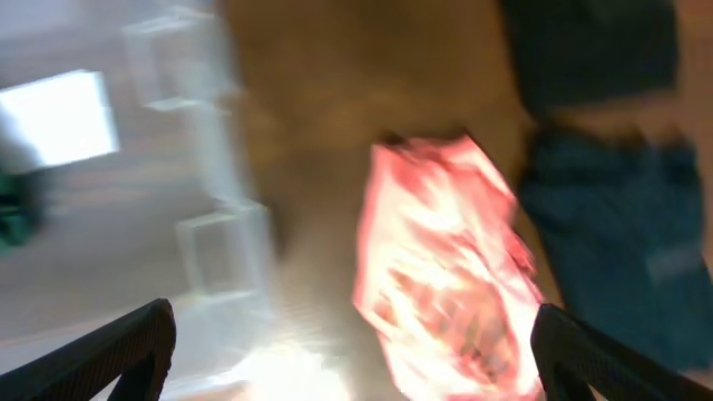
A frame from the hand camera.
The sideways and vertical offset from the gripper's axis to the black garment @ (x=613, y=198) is 21.9 cm to the right and 5.5 cm down.
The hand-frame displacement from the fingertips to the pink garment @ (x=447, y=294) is 7.4 cm to the right, 11.7 cm down and 15.8 cm forward.
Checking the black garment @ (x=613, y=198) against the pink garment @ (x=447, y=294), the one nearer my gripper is the pink garment.
